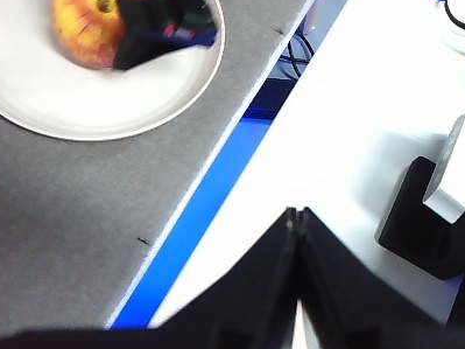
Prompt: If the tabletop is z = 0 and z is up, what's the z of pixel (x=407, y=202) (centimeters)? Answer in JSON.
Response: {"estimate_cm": 1.6}

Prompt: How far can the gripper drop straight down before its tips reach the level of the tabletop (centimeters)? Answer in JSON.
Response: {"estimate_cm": 26.7}

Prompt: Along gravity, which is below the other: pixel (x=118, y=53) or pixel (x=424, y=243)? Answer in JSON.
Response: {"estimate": "pixel (x=424, y=243)"}

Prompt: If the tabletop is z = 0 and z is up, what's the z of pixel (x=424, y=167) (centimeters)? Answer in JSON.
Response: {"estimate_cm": 2.1}

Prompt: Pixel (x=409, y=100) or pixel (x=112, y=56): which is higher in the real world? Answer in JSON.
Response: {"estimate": "pixel (x=112, y=56)"}

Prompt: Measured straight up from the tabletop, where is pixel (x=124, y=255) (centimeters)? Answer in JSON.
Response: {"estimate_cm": 0.0}

